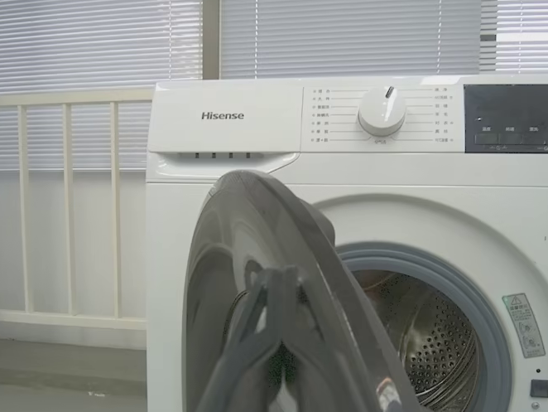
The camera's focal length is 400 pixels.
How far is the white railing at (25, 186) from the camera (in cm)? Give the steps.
Physical span ~ 69.8 cm
Edges: (21, 95), (31, 322)
Span in the image = sqrt((31 - 21)**2 + (322 - 95)**2) = 227 px
Distance from the camera = focal length * physical span / span in the image = 400 * 69.8 / 227 = 123.0 cm
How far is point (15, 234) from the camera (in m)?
1.23
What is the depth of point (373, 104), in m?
0.45
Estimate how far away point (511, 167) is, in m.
0.45
